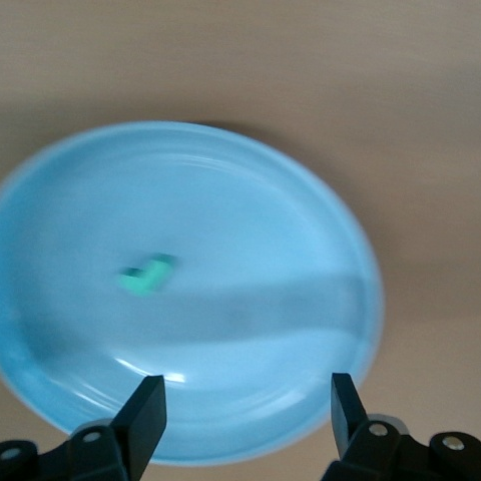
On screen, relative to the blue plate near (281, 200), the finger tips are lower.
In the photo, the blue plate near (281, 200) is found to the right of the gripper.
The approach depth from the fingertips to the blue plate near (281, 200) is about 0.03 m.
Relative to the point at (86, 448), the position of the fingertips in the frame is higher.
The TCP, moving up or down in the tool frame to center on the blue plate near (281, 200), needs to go 0.08 m up.
